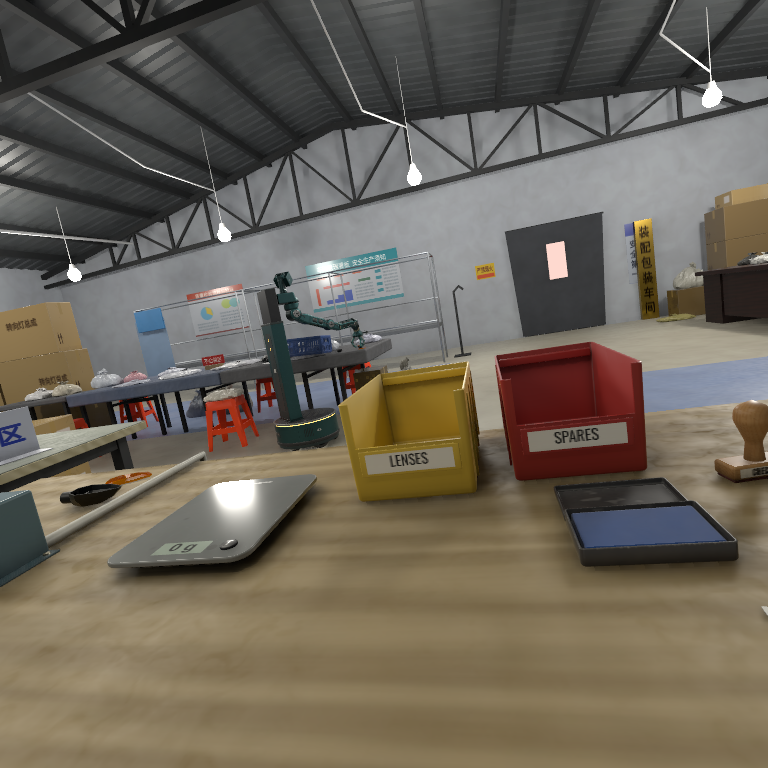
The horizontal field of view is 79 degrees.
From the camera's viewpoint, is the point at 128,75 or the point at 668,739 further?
the point at 128,75

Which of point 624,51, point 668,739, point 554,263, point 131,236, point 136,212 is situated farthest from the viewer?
point 131,236

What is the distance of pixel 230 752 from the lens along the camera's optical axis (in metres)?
0.254

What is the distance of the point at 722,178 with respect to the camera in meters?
8.410

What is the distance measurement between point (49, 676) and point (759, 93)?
38.052 ft

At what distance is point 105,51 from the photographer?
3.435 meters

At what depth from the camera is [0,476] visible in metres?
1.132

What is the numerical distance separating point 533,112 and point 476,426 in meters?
10.090

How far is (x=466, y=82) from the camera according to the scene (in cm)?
798.9

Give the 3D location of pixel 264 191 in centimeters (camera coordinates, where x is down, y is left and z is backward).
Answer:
(-425.1, 263.9, -1017.6)

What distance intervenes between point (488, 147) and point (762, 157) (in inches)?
189.66

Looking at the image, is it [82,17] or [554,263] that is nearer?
[82,17]

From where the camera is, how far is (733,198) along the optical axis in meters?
7.654

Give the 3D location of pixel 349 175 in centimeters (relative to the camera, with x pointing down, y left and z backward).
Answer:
(-421.9, 69.8, -932.6)

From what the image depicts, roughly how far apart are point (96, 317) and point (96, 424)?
7.305 metres

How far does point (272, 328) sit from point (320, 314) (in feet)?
22.738

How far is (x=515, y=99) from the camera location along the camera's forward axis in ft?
27.743

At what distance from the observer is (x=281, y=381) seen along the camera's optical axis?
12.100 ft

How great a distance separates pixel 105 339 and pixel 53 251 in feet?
7.510

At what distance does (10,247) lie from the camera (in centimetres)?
953.2

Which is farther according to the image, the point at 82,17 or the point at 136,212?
the point at 136,212

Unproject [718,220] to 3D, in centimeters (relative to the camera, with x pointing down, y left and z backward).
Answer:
(-278.6, -570.0, -785.3)

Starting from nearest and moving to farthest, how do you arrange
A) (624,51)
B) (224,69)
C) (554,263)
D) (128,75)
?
(128,75) → (224,69) → (624,51) → (554,263)
